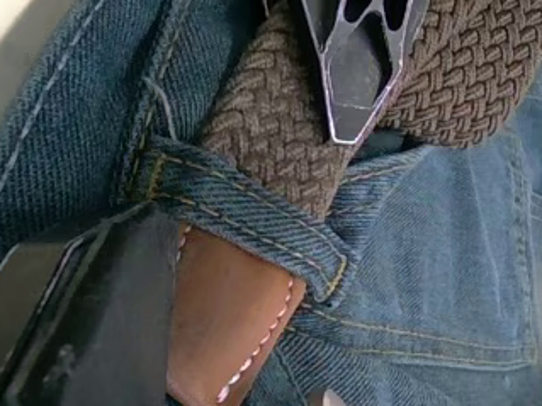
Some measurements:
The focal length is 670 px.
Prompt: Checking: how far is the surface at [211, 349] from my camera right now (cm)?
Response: 10.9 cm

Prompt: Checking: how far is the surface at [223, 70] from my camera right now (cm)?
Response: 12.4 cm

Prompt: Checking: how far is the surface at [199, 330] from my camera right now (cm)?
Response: 10.9 cm

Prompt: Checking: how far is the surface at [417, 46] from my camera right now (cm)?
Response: 14.1 cm

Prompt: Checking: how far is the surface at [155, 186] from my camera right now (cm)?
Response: 11.1 cm

